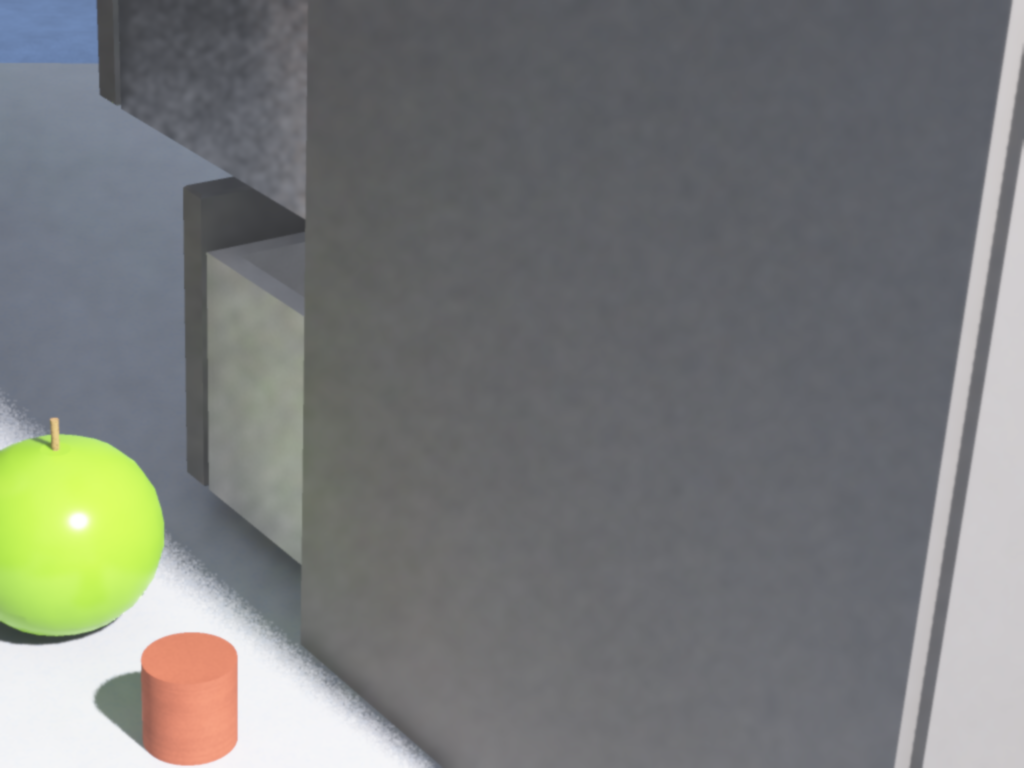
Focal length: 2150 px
The vector from the cylinder at <189, 698> to the surface at <173, 212> has a length of 444 mm.
From the look of it, the cylinder at <189, 698> is 607 mm from the camera.
The surface at <667, 299> and the surface at <648, 599> sit about 78 mm from each other.
Between the surface at <667, 299> and the surface at <370, 176>, the one lying at greater depth is the surface at <370, 176>.
The actual distance between the surface at <728, 503> and the surface at <370, 176> is close to 153 mm.
The camera is separated from the surface at <173, 212> by 1012 mm.
The z-distance from the camera to the surface at <648, 599> is 524 mm.
